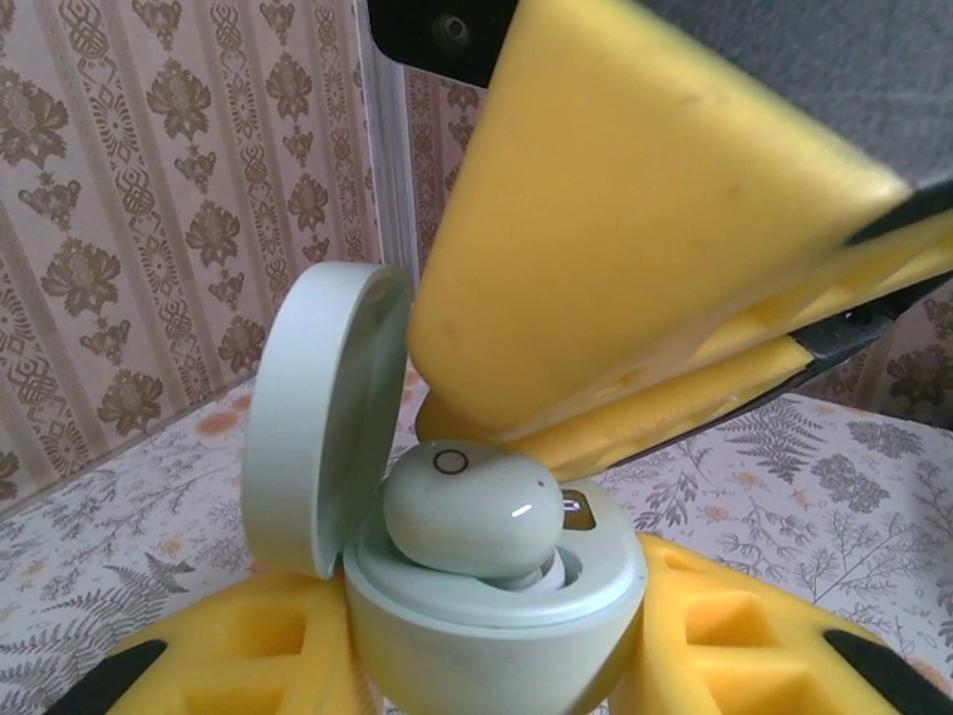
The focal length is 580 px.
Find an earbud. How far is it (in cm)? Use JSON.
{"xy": [471, 510], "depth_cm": 6.4}
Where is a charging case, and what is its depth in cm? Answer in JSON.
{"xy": [454, 644], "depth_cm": 5.8}
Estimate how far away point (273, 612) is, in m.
0.067
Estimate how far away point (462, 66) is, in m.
0.133
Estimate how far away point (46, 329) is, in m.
0.511
